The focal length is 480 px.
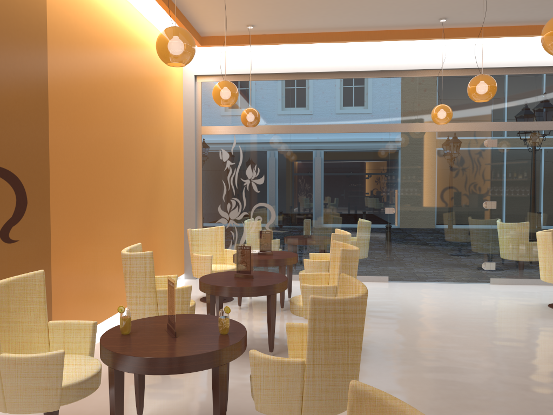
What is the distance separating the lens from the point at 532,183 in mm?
7728

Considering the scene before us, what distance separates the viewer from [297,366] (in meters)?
2.45

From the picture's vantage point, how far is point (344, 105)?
26.2 feet

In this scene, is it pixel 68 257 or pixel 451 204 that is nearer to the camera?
pixel 68 257

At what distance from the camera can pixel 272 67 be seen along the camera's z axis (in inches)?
315

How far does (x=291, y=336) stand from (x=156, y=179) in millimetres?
4410

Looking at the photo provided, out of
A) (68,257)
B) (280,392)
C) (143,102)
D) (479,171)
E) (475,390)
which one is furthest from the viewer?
(479,171)

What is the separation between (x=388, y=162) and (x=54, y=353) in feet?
20.9

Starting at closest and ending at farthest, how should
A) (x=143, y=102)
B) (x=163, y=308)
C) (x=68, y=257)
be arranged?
(x=163, y=308) < (x=68, y=257) < (x=143, y=102)

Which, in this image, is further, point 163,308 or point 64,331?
point 163,308

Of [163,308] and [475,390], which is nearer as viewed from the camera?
[475,390]

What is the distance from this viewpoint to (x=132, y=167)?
606 centimetres

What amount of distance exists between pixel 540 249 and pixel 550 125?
8.18ft

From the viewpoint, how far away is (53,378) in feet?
8.46

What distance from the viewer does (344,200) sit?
8.05 metres

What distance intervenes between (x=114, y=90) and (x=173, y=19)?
5.20 feet

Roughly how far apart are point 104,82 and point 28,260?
2.26 m

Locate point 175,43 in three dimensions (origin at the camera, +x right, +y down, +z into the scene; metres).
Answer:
(-0.74, -1.20, 3.50)

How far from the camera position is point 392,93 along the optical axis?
7908 mm

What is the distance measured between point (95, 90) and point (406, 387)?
418 cm

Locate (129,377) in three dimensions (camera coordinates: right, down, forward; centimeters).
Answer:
(-121, 141, 395)

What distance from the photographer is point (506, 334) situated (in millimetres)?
5124

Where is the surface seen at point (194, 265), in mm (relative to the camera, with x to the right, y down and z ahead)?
(-1126, 786, 6546)
